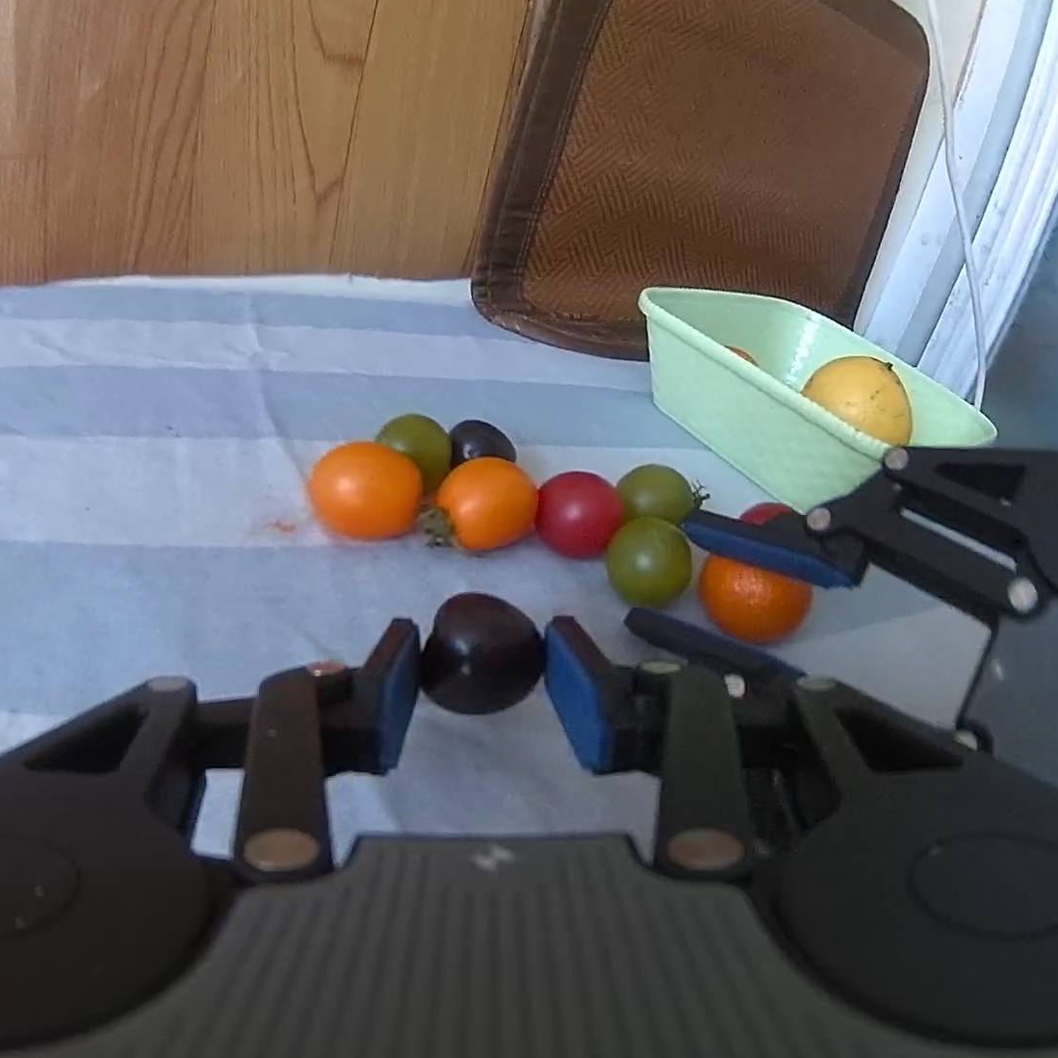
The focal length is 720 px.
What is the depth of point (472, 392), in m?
0.338
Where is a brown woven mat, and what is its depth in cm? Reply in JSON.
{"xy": [707, 125], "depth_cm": 44.2}
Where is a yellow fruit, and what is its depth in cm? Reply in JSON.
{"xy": [858, 397], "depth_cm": 32.3}
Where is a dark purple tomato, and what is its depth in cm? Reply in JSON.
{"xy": [480, 669], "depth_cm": 14.3}
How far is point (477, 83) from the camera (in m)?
0.387
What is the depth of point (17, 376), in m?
0.260
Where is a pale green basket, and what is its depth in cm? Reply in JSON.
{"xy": [726, 385], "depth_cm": 31.4}
